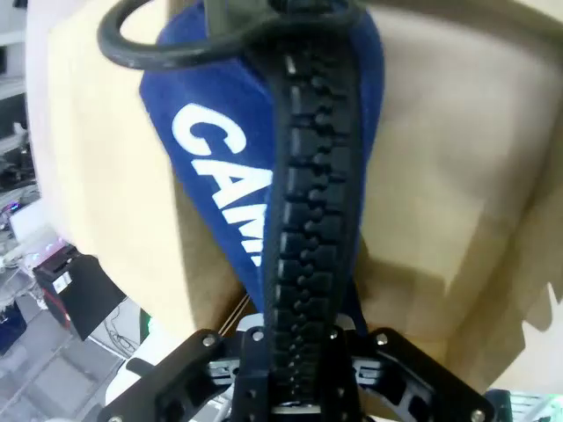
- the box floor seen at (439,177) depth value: 18.0 centimeters
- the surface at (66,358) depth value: 281.4 centimeters
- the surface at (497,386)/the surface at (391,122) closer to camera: The surface at (391,122)
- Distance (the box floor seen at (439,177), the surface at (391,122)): 4.5 centimeters
